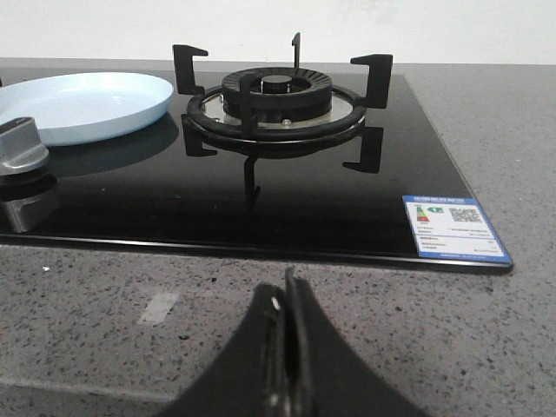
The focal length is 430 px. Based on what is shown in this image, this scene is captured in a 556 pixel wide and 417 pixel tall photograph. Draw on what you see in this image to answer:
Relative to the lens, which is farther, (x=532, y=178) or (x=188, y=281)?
(x=532, y=178)

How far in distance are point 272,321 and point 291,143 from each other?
0.283 meters

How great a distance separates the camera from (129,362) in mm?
177

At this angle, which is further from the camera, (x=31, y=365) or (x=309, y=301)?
(x=31, y=365)

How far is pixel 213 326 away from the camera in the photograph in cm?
19.4

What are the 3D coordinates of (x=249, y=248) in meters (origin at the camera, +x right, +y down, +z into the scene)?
(-0.014, 0.027, 0.236)

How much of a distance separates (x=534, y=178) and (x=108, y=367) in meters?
0.310

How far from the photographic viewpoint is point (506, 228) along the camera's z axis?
0.263 meters

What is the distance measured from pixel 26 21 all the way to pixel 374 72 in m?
0.609

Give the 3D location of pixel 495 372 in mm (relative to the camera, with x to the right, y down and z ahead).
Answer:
(88, 69, 172)

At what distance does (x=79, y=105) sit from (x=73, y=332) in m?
0.322

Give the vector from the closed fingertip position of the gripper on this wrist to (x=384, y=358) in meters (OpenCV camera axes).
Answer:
(0.042, 0.034, 0.062)

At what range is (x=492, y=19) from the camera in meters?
0.631

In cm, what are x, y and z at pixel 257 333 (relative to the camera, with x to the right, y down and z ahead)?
(-0.4, 2.7, 8.6)

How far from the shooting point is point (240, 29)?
2.214 feet

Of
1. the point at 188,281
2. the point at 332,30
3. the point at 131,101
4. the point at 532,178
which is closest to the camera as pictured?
the point at 188,281

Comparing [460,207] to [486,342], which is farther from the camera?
[460,207]

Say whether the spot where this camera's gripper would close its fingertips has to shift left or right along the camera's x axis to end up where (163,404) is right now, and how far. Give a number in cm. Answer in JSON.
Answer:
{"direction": "left", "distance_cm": 4.4}

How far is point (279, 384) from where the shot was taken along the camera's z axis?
0.073 metres

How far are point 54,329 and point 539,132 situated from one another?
423 mm

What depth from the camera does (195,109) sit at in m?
0.416

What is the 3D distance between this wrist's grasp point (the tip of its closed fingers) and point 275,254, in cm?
11.7

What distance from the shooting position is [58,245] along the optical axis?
0.807 feet

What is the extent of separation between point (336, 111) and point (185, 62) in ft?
0.531

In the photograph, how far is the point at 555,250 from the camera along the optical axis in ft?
0.797

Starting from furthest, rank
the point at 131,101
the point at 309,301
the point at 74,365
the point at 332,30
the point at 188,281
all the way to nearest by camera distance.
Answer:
the point at 332,30 > the point at 131,101 > the point at 188,281 > the point at 74,365 > the point at 309,301

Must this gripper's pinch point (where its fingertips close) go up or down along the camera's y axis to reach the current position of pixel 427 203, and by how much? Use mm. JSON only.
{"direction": "up", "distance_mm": 29}
